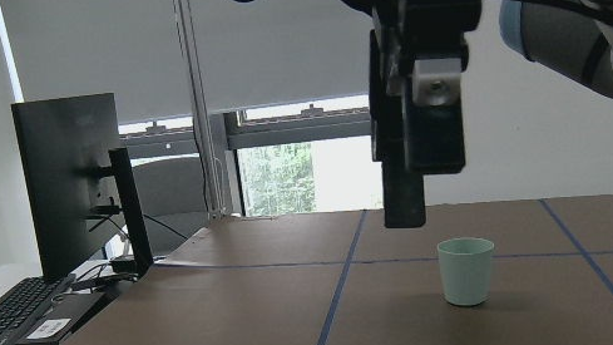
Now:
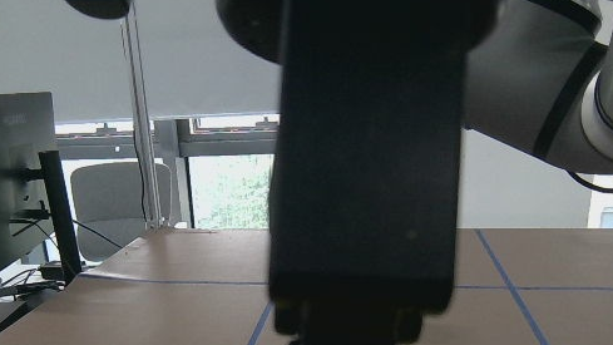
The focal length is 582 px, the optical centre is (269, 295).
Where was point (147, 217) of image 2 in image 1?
[209, 208]
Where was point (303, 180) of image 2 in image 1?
moved
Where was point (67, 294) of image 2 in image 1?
[144, 282]
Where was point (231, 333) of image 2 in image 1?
[307, 309]
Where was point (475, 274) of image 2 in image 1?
[545, 242]
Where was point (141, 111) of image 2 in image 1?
[199, 103]
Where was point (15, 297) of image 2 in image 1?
[92, 290]
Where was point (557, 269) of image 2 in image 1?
out of view
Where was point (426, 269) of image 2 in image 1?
moved
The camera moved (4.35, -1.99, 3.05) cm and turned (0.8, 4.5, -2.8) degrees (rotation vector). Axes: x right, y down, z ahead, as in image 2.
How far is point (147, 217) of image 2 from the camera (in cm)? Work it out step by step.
Match in image 1: (209, 208)
Lens distortion: small
With the camera's turn undone = (209, 208) rotated by (-0.8, -4.5, 2.8) degrees = (167, 211)
Disparity in x = 167 - 147 = 20 px
Pixels from centre = 167 - 269 = -102 px
Depth = (focal length × move right - pixels from centre × move ahead) / disparity = (582 × 4.35 - (-102) × 3.05) / 20 = (2531.7 - (-311.1)) / 20 = 2842.8 / 20 = 142.1 cm
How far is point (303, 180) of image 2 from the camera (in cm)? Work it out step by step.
Match in image 1: it moved, so can't triangulate
Depth by eye ≈ 9.1 cm
